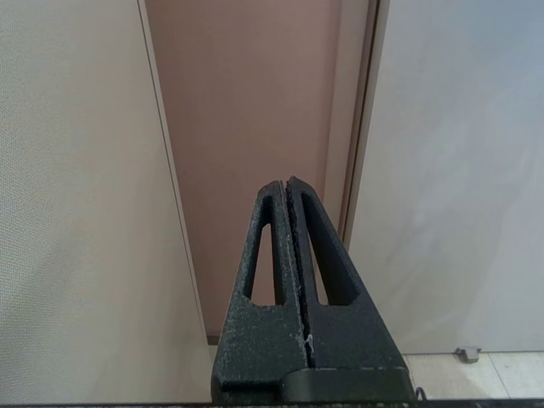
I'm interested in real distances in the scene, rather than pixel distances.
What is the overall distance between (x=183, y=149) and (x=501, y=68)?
0.476 metres

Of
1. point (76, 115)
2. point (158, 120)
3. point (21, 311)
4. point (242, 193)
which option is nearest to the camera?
point (21, 311)

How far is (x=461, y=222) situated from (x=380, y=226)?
0.443 feet

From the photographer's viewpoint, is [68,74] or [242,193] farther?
[242,193]

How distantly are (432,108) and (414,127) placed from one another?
0.033 meters

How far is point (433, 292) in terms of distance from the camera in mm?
744

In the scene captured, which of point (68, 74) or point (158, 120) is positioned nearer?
point (68, 74)

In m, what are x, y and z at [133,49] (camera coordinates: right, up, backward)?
(-0.153, 0.170, -0.398)

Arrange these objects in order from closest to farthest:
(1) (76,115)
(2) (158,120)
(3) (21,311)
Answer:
(3) (21,311), (1) (76,115), (2) (158,120)

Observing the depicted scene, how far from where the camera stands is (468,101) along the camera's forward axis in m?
0.523

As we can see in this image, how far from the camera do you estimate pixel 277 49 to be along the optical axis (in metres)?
0.525

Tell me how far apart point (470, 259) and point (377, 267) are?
168 mm

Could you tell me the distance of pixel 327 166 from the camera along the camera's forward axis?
0.622 m

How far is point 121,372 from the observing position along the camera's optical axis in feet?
1.132

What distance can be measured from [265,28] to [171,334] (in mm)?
449

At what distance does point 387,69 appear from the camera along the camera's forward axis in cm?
50.2

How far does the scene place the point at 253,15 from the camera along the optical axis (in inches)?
19.75

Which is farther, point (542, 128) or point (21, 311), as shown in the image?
point (542, 128)

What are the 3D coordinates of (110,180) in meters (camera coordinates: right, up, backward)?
(-0.147, 0.021, -0.326)

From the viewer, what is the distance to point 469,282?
28.67 inches

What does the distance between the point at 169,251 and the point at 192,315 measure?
183mm

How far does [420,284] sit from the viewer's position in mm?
732

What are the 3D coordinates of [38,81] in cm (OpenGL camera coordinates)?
(-15.1, 7.9, -22.9)
